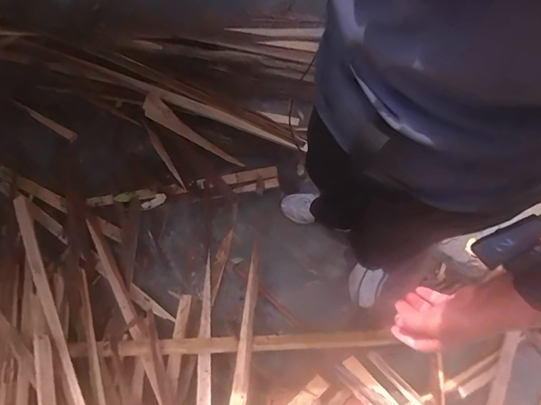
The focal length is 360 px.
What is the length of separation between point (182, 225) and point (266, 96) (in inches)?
19.75

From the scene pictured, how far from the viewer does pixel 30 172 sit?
109.0 centimetres

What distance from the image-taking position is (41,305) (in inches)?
35.08

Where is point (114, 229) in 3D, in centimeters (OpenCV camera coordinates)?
(-48.4, 8.5, 106.5)

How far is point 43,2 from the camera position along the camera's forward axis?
3.089ft

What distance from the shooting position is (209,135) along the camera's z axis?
115.6 centimetres

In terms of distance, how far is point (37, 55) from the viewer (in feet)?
3.34

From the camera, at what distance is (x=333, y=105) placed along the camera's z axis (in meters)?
0.45

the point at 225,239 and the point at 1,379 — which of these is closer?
the point at 1,379

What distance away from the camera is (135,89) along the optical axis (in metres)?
1.12

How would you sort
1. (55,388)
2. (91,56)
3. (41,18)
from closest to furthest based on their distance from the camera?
1. (55,388)
2. (41,18)
3. (91,56)

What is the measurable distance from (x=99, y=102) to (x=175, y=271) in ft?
1.98

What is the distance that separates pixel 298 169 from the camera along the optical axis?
1165 mm

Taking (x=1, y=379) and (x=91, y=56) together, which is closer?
(x=1, y=379)

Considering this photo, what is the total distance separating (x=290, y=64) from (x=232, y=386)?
969mm

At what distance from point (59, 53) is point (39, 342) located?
0.85m

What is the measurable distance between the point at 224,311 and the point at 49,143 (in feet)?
2.60

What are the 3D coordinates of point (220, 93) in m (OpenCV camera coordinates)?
(-0.166, -0.359, 1.159)

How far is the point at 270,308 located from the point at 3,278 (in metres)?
0.75

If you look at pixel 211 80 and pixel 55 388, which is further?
pixel 211 80

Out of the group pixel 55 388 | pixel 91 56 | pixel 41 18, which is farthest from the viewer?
pixel 91 56

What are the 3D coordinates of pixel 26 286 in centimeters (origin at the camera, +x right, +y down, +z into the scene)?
(-65.9, 22.6, 91.5)

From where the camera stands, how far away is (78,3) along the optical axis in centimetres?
104.0
